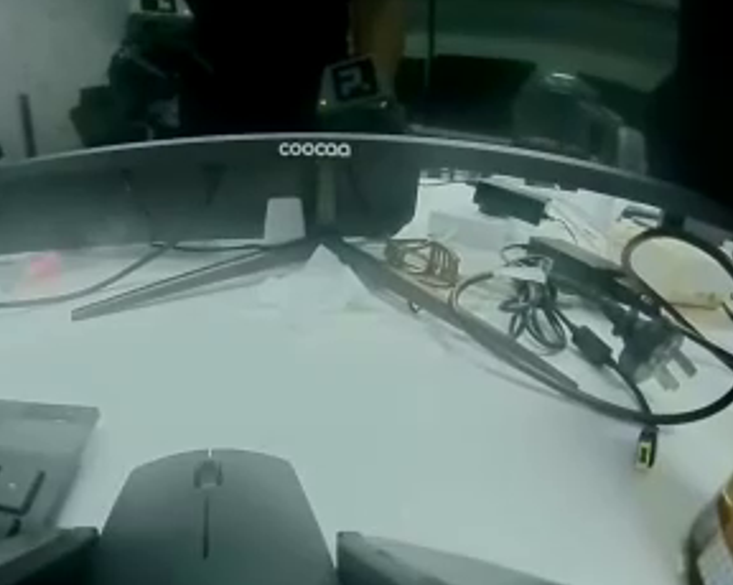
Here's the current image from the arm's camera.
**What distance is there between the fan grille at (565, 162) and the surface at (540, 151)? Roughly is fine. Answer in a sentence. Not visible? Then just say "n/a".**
n/a

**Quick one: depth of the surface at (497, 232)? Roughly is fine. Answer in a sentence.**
I'd say 48 cm.

